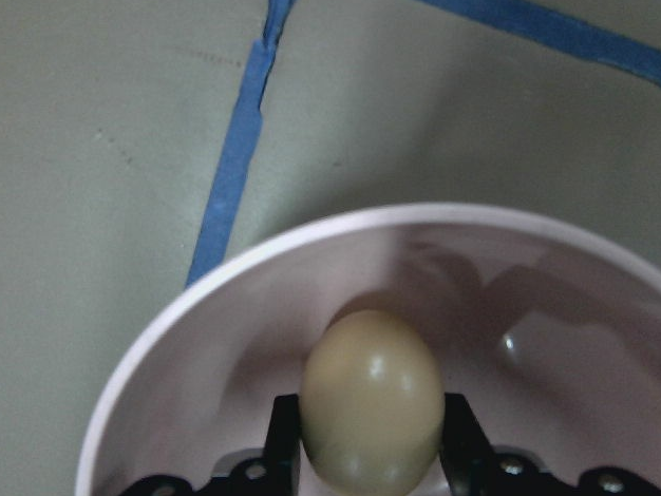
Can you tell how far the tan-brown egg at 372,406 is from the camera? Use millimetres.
132 millimetres
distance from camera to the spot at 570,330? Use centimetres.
13.2 centimetres
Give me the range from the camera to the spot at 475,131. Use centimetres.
15.2 centimetres
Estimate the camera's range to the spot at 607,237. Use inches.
6.3 inches
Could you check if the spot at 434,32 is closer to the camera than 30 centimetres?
yes
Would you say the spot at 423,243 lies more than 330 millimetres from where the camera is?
no
